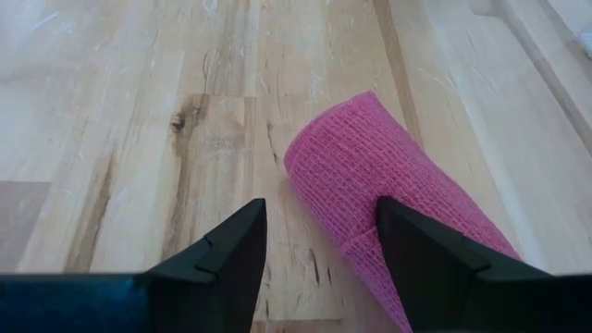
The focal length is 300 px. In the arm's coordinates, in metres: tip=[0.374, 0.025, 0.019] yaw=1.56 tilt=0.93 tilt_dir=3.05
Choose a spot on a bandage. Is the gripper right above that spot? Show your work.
Bandage: at (371, 176)
Going straight down, the gripper lands at: (317, 228)
Gap right in the image: about 0.016 m
Gap up in the image: about 0.013 m
Image right, in the arm's axes = (cos(yaw), sin(yaw)) = (cos(1.56), sin(1.56)) = (0.011, 1.000)
Image up, in the arm's axes = (-sin(yaw), cos(yaw)) = (-1.000, 0.011)
Move = gap right * image right + gap up * image up = 0.016 * (0.011, 1.000) + 0.013 * (-1.000, 0.011) = (-0.013, 0.016) m
Target = tip + move = (0.374, 0.025) + (-0.013, 0.016) = (0.361, 0.041) m
Distance to move = sqrt((-0.013)^2 + 0.016^2) = 0.021 m
Lined up (within 0.02 m)? 0.021 >= 0.02, so no
